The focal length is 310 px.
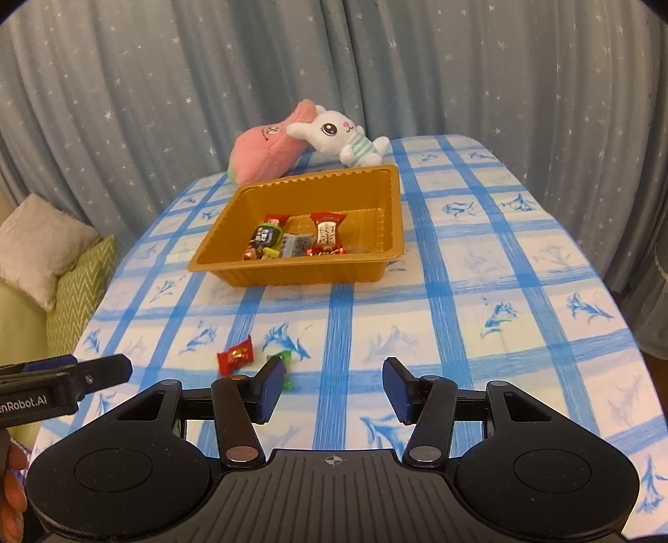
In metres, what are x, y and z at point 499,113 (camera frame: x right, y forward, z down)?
(0.470, 0.690, -0.496)

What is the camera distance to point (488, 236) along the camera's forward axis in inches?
15.72

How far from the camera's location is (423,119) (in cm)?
73.5

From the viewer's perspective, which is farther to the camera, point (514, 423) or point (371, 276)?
point (371, 276)

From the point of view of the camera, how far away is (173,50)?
0.59m

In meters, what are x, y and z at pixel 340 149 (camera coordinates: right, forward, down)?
(0.014, 0.552, -0.264)

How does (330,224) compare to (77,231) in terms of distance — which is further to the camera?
(77,231)

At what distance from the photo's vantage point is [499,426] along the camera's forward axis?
0.06 metres

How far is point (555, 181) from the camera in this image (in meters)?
0.87

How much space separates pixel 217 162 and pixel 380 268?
727 millimetres

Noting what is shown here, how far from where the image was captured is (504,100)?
65.6 centimetres

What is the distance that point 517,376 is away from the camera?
25.0 cm

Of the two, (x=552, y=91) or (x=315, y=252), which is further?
(x=552, y=91)

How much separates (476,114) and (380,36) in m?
0.35

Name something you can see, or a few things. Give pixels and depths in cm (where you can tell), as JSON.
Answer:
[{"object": "tray", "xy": [292, 274], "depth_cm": 38.1}, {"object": "red candy", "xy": [236, 355], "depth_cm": 32.0}, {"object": "green candy", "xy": [286, 359]}]

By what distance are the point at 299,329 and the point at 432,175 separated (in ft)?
1.33

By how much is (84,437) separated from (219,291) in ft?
1.32

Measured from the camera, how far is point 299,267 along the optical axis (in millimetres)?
365
